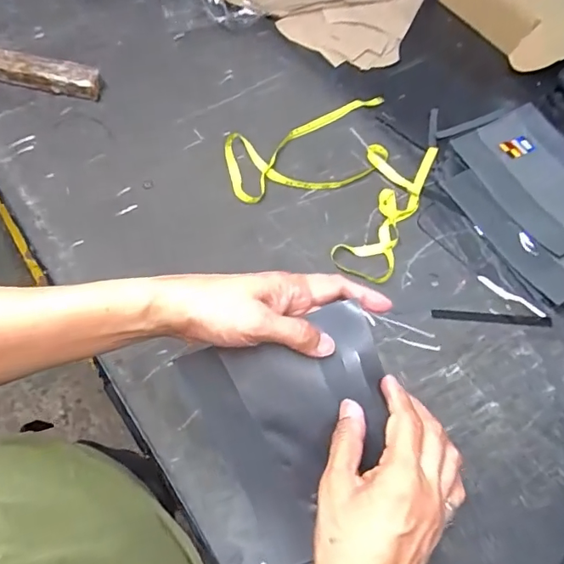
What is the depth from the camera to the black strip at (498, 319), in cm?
59.0
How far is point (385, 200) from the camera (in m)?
0.685
